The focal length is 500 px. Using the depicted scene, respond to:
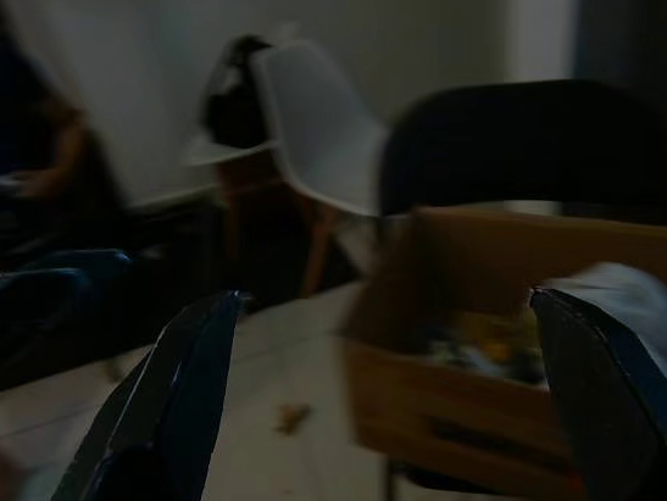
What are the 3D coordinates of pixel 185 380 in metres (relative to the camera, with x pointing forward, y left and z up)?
(0.079, 0.023, -0.020)

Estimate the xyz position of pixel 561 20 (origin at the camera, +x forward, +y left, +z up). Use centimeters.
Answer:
(79.9, -38.0, 38.4)

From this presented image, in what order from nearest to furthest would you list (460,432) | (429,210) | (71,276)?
(71,276) → (460,432) → (429,210)

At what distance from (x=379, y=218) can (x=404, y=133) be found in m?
0.135

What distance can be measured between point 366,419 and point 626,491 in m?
0.458

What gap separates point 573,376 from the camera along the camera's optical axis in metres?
0.090

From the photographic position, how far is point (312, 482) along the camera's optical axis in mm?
967

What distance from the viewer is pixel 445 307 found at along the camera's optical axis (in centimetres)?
76.1

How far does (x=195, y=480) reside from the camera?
3.21 inches

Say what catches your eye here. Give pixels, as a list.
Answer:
- box (506, 315)

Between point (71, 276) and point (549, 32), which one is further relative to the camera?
point (549, 32)

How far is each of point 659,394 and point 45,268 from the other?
8.26 inches

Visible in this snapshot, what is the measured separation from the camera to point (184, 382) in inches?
3.08

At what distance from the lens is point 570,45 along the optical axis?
803mm

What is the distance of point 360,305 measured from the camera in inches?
22.07

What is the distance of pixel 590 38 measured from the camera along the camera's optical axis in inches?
31.75

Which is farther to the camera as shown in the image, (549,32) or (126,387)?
(549,32)

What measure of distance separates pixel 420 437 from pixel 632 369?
0.441 m
